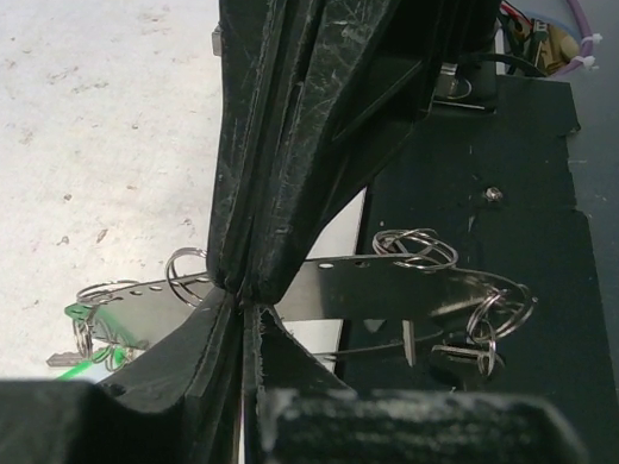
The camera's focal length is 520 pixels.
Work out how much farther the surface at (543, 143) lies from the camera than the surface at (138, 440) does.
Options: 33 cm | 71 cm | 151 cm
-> 33 cm
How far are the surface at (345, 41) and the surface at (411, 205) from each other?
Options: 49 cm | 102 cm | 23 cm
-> 23 cm
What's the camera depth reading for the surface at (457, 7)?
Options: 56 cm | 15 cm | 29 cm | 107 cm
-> 15 cm
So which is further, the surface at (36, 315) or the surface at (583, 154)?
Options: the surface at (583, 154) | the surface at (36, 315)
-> the surface at (583, 154)
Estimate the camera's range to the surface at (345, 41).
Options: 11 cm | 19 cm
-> 11 cm
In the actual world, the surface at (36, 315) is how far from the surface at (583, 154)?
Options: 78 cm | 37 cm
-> 37 cm
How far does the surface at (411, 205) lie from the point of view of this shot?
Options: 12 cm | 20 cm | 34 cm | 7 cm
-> 34 cm
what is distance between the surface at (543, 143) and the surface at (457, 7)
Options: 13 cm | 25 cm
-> 25 cm
